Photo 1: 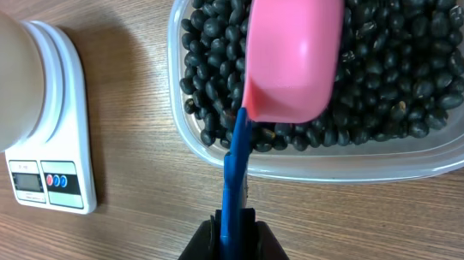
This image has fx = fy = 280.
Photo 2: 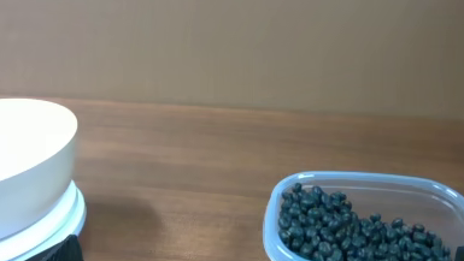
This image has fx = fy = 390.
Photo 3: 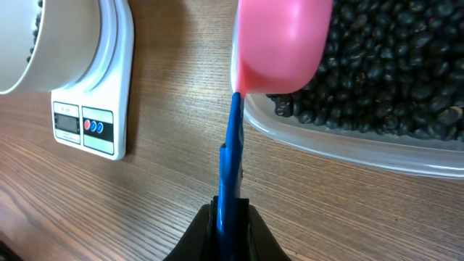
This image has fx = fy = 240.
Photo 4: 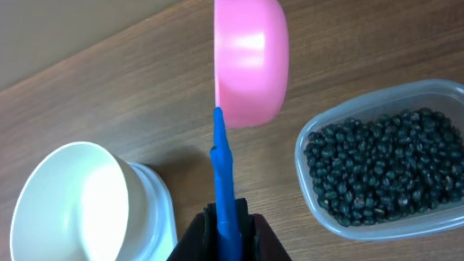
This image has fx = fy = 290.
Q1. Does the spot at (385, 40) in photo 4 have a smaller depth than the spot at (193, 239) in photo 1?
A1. no

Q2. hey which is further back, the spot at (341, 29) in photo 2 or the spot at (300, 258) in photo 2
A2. the spot at (341, 29) in photo 2

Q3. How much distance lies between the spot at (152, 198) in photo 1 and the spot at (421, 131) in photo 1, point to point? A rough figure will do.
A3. ~0.23 m

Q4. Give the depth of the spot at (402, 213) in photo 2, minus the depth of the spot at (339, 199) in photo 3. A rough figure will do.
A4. 0.14 m

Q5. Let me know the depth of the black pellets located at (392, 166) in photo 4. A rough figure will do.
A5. ~0.26 m

